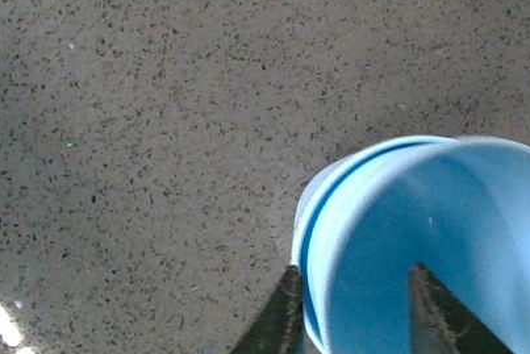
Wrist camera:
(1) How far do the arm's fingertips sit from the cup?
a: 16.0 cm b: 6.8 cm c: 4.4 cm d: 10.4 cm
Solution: b
